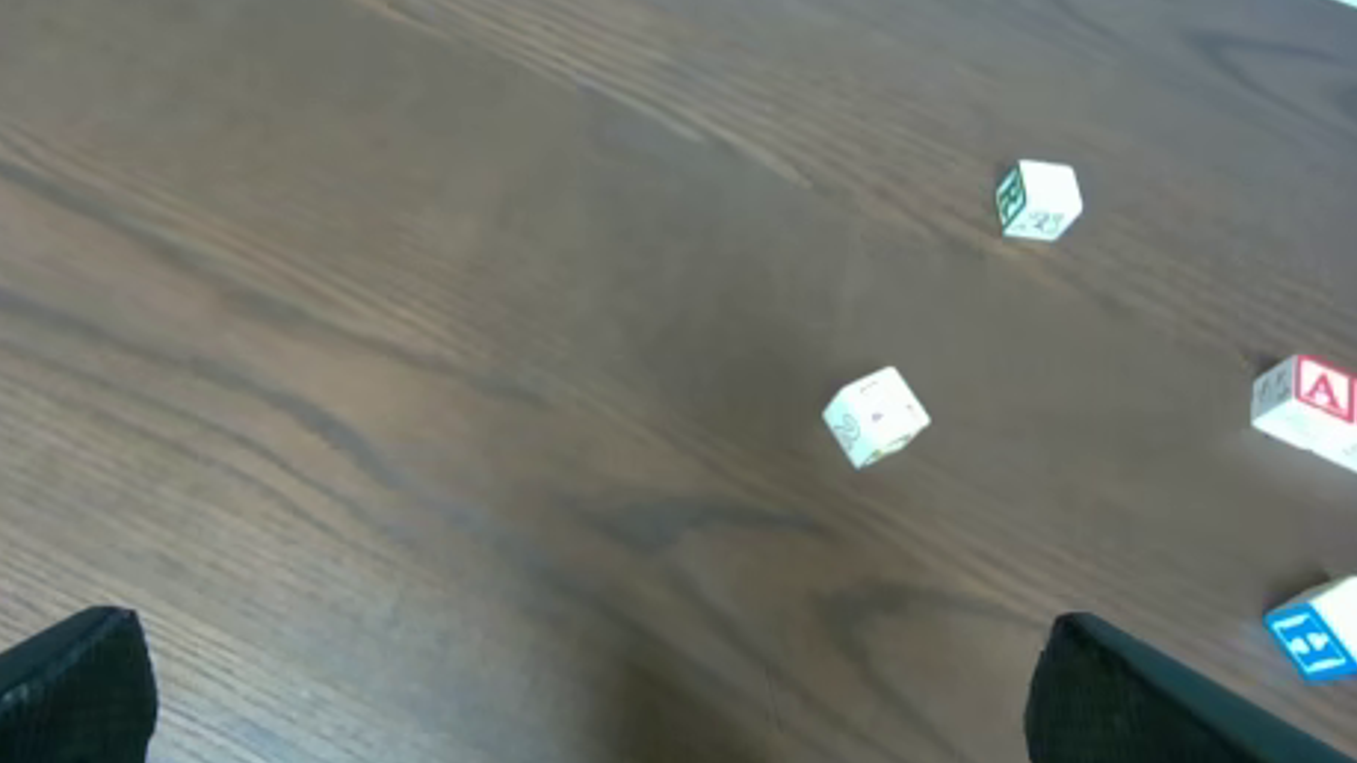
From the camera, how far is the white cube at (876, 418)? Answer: roughly 425 mm
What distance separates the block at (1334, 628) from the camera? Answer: roughly 396 mm
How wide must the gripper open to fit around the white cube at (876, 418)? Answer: roughly 40 mm
